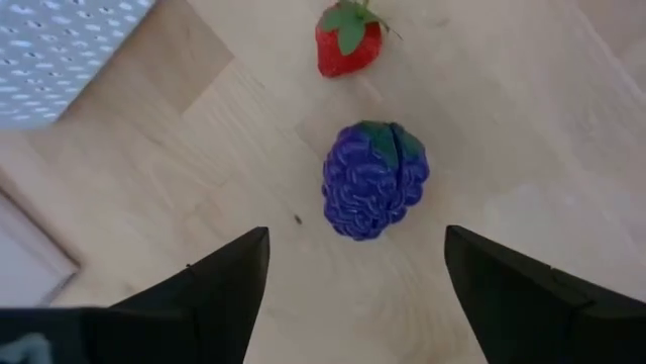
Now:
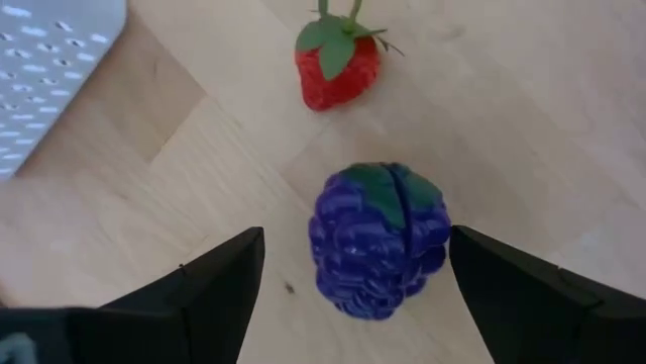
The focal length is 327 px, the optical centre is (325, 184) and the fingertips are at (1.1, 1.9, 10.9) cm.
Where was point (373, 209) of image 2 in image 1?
[377, 153]
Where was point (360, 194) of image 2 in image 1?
[368, 142]
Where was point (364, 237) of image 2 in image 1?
[368, 173]
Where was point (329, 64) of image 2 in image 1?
[345, 42]
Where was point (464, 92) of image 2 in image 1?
[446, 70]
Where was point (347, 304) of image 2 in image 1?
[348, 226]
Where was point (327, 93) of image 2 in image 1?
[340, 64]
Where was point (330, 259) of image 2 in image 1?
[340, 189]
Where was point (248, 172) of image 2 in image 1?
[267, 124]
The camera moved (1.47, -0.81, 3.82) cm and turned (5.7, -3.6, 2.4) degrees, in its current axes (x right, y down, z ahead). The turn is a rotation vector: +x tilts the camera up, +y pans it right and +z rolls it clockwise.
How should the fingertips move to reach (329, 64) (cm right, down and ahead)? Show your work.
Same point in image 1: (345, 42)
Lens distortion: small
Without the rotation = (345, 42) rotated by (-5.7, 3.6, -2.4) degrees = (359, 77)
Disparity in x = 359 - 329 = 30 px
Pixels from centre = 359 - 325 = 34 px
Depth = (focal length · move right - pixels from centre · move ahead) / disparity = (327 · 1.47 - 34 · 3.82) / 30 = (480.69 - 129.88) / 30 = 350.81 / 30 = 11.7 cm
Right of the camera = (x - centre x) · depth / focal length = (329 - 325) · 11.7 / 327 = 0.1 cm
Down from the camera = (y - centre y) · depth / focal length = (64 - 184) · 11.7 / 327 = -4.3 cm
Offset = (right, down, depth) - fingertips = (0.1, -4.3, 11.7) - (1.1, 1.9, 10.9) = (-1.0, -6.2, 0.8) cm
Between the fingers? no
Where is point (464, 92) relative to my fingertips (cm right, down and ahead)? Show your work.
Same point in image 1: (446, 70)
Lens distortion: small
Without the rotation = (446, 70) rotated by (-5.7, 3.6, -2.4) degrees = (462, 98)
Disparity in y = 98 - 92 = 6 px, too small to triangulate
Estimated depth ≈ 13.6 cm
Right of the camera = (x - centre x) · depth / focal length = (464 - 325) · 13.6 / 327 = 5.8 cm
Down from the camera = (y - centre y) · depth / focal length = (92 - 184) · 13.6 / 327 = -3.8 cm
Offset = (right, down, depth) - fingertips = (5.8, -3.8, 13.6) - (1.1, 1.9, 10.9) = (4.7, -5.7, 2.7) cm
Between the fingers? no
